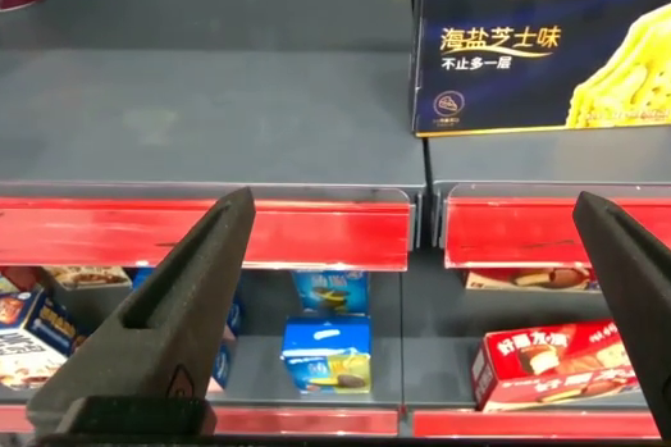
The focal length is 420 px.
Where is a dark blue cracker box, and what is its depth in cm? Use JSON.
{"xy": [325, 350], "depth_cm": 45.5}
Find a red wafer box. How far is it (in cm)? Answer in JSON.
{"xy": [552, 364], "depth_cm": 45.4}
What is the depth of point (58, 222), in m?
0.225
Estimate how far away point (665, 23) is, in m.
0.196
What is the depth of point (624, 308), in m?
0.099
